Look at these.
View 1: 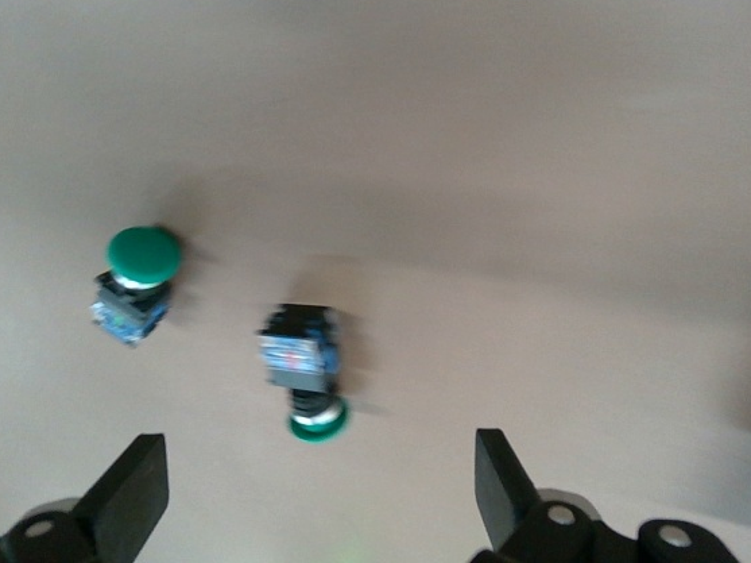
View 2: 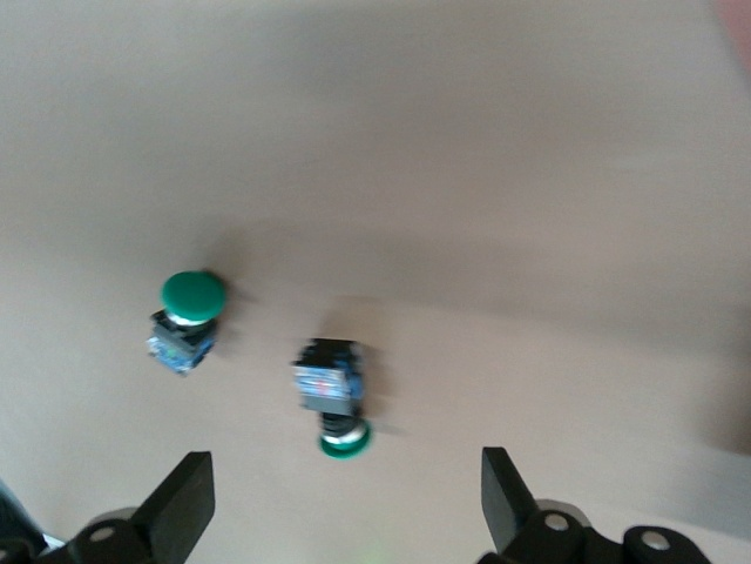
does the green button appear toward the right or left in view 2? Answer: left
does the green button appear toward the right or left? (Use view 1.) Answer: left
